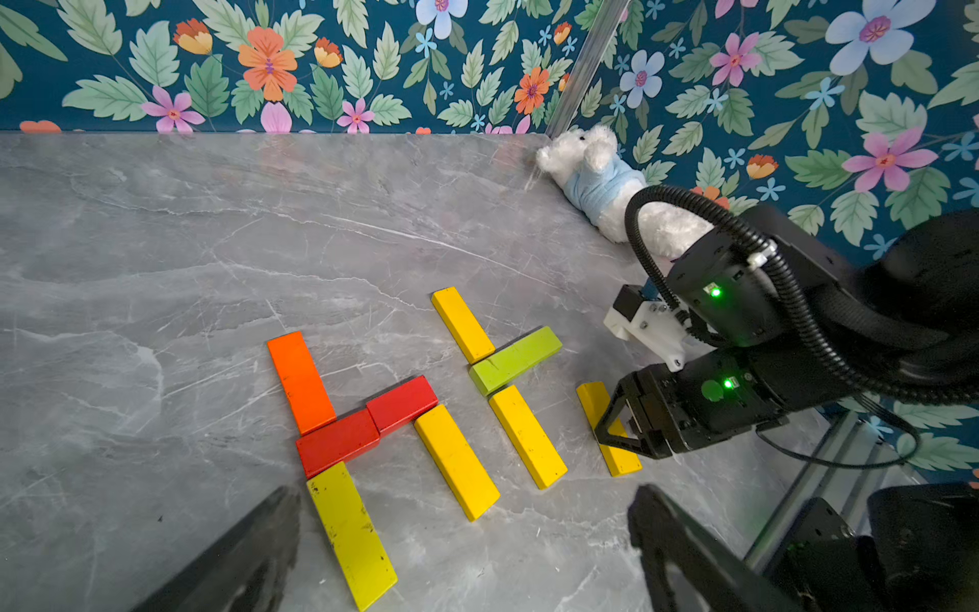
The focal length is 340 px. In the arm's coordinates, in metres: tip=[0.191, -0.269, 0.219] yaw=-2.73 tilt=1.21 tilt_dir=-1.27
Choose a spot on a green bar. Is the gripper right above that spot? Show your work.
Green bar: pixel (494, 373)
Going straight down, the gripper lands at: (387, 579)
Gap right in the picture: about 0.083 m
Gap up in the picture: about 0.165 m
Picture right, in the arm's axes = (cos(yaw), sin(yaw)) = (cos(-2.73), sin(-2.73)) = (-0.916, -0.400)
Picture up, in the arm's axes = (-sin(yaw), cos(yaw)) = (0.400, -0.916)
Move = gap right * picture right + gap up * picture up = 0.083 * (-0.916, -0.400) + 0.165 * (0.400, -0.916) = (-0.010, -0.184) m
Target = tip + move = (0.191, -0.269) + (-0.010, -0.184) = (0.181, -0.453) m
Length of the move = sqrt((-0.010)^2 + (-0.184)^2) = 0.184 m
Lined up (within 0.02 m)? 0.184 >= 0.02, so no
